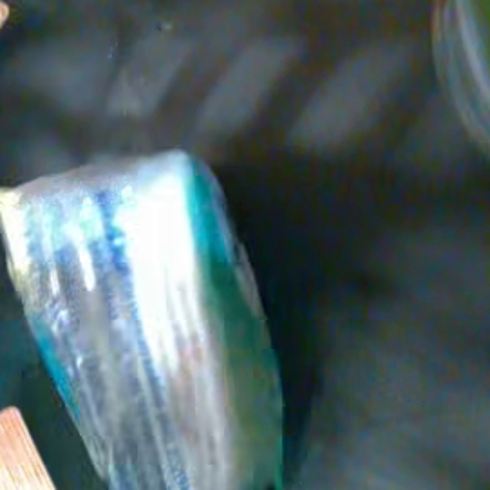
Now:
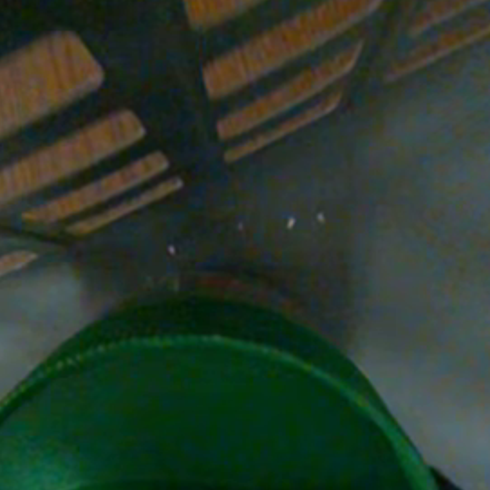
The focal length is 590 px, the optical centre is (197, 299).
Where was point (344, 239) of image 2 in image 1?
out of view
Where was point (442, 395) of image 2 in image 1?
out of view
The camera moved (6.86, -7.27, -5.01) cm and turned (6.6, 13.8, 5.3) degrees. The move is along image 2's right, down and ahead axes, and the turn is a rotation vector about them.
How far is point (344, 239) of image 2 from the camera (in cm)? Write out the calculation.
Match in image 1: out of view, so can't triangulate
Depth by eye ≈ 15.0 cm
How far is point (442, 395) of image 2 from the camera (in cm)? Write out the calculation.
Match in image 1: out of view, so can't triangulate
Depth by eye ≈ 15.3 cm
